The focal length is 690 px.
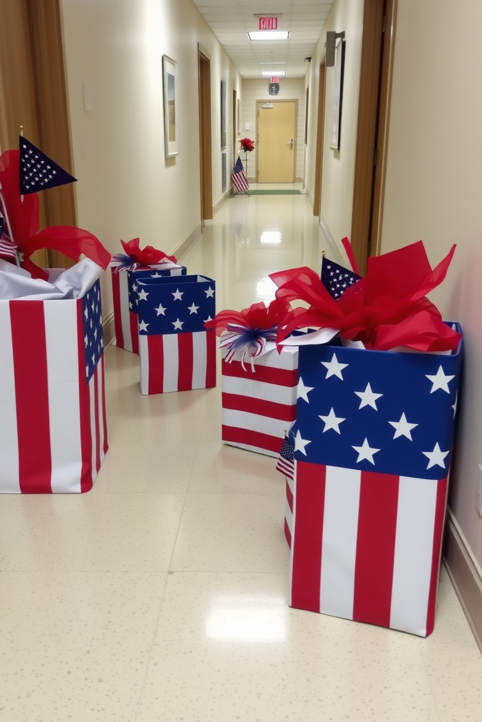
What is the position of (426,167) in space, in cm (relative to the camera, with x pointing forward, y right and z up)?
(263, 69, 72)

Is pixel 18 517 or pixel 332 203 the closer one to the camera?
pixel 18 517

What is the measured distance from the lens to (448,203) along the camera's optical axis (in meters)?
2.26

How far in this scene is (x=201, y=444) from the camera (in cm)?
303

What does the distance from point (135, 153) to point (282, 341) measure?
14.1ft

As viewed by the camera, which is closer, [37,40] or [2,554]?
[2,554]

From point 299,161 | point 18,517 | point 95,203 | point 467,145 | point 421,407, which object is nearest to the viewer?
point 421,407

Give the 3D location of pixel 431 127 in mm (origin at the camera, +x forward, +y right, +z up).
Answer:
(2571, 689, 847)

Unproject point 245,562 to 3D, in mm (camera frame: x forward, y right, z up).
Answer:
(2137, 13, -628)

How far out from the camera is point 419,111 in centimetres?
281

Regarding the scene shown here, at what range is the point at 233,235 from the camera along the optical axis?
9.79 meters

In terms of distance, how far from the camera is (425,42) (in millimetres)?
2764

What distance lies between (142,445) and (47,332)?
0.77m

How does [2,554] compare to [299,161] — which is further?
[299,161]

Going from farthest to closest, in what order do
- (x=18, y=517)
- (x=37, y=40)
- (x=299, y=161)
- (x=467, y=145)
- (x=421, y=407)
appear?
(x=299, y=161) > (x=37, y=40) > (x=18, y=517) > (x=467, y=145) > (x=421, y=407)

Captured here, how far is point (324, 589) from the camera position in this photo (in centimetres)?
187

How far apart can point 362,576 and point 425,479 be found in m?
0.32

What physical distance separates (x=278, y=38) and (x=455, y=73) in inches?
427

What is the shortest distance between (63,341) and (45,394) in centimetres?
21

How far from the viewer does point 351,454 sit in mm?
1739

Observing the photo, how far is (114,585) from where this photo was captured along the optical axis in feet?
6.61

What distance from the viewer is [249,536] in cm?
229

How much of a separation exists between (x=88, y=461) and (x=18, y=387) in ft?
1.26
